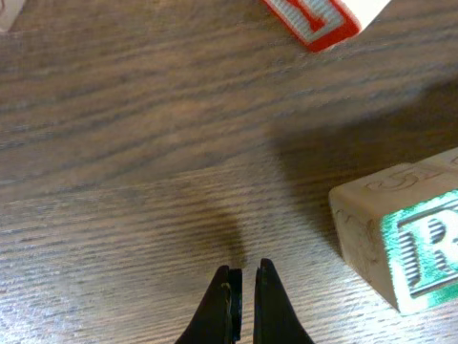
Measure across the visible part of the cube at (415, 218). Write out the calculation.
True size ≈ 4.3 cm
Opposite edges: (402, 165), (436, 305)
Size in the image = √((436 − 402)² + (305 − 165)²) = 144 px
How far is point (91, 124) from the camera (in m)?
0.093
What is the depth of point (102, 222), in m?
0.098
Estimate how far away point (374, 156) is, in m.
0.106
